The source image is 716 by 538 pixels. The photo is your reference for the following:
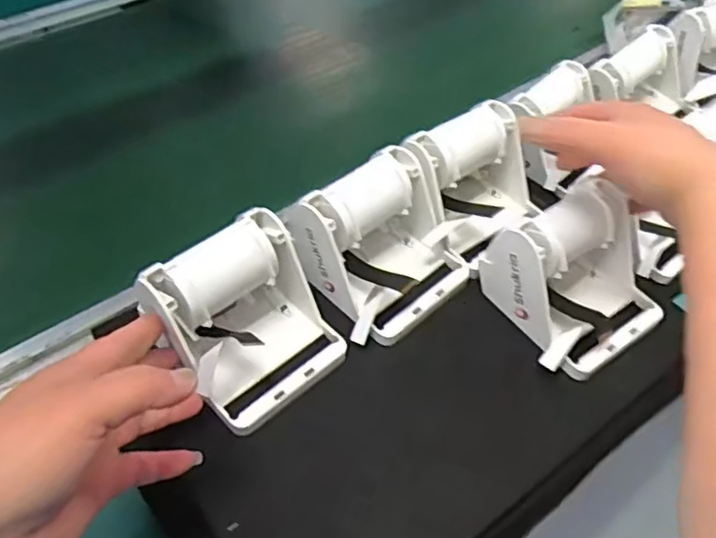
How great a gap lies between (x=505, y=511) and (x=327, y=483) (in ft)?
0.34

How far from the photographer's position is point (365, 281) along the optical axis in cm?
43.3

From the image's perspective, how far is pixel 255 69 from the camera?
0.97 m

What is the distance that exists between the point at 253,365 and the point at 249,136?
0.64m

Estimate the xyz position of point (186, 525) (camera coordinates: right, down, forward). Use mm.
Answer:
(-102, 153, 390)

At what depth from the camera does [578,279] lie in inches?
19.07

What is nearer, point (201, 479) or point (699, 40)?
point (201, 479)

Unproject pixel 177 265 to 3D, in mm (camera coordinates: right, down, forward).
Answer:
(-102, -2, 369)

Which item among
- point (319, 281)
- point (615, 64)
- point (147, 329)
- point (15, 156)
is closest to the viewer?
point (147, 329)

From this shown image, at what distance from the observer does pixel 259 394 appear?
401 millimetres

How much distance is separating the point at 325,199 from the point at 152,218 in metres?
0.54

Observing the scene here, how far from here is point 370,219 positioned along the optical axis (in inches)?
16.98

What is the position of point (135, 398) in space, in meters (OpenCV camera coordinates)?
(-0.093, 0.054, 0.274)

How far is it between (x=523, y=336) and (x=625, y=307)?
0.09 metres

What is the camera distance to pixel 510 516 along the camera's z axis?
1.270 feet

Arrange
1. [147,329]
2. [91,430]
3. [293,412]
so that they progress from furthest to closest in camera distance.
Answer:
1. [293,412]
2. [147,329]
3. [91,430]

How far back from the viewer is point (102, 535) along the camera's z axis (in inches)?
15.63

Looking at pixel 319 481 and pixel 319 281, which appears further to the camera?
pixel 319 281

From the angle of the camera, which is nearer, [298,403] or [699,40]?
[298,403]

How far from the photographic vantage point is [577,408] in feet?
1.33

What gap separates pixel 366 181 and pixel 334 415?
15.0cm

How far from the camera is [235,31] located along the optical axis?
965mm

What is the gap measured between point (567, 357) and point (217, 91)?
0.71m
